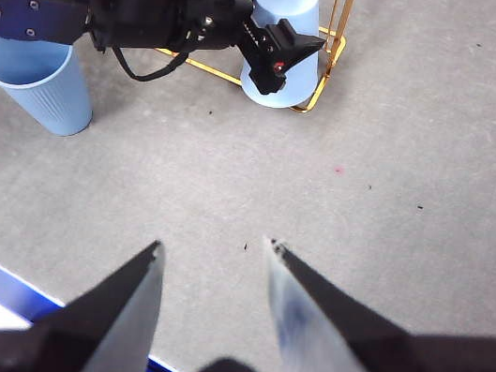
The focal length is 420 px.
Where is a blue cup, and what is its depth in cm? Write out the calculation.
Pixel: (56, 88)
Edge pixels: (19, 105), (72, 48)
Size in pixels = √((72 - 19)² + (105 - 48)²) = 78 px
Real size ≈ 7.6 cm
Depth = focal length × real size / size in pixels = 420 × 7.6 / 78 = 40.9 cm
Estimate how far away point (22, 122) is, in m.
0.487
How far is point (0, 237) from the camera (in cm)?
42.8
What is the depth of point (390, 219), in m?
0.434
